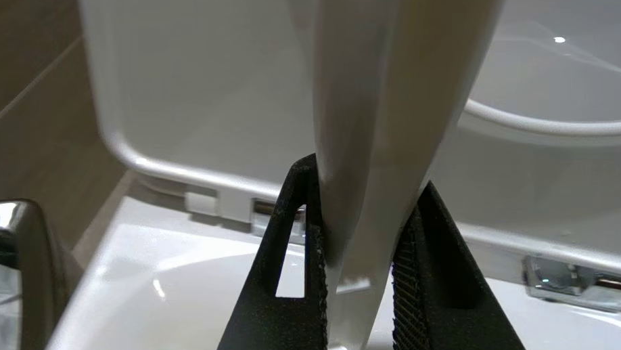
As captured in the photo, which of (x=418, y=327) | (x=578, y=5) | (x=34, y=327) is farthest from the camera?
(x=34, y=327)

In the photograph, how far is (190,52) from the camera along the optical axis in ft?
0.67

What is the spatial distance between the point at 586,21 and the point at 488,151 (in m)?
0.07

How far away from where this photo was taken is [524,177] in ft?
0.69

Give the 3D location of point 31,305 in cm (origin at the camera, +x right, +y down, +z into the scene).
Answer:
(-23.1, 10.8, 35.4)

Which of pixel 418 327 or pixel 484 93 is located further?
pixel 484 93

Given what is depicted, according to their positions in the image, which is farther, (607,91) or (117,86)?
(117,86)

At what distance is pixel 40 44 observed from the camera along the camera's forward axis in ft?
1.83

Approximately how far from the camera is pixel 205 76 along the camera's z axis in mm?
210

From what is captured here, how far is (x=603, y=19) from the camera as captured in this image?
0.576ft

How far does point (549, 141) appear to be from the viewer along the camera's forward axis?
19.5 centimetres

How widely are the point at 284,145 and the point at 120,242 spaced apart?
0.12 meters

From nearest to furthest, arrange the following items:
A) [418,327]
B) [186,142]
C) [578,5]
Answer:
[418,327] → [578,5] → [186,142]

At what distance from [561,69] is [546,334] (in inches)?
5.92

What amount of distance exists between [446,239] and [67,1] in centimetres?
64.9

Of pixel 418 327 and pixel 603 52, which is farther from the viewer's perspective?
pixel 603 52

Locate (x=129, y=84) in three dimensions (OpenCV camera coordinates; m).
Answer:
(-0.091, -0.045, 0.220)

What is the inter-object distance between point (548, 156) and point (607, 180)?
0.107 feet

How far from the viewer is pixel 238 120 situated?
22.2 centimetres

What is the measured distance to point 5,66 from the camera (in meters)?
0.51

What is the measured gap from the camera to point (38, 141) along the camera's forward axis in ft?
1.93

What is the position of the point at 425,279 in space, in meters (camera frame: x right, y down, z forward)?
(0.023, 0.021, 0.088)

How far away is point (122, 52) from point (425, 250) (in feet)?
0.59
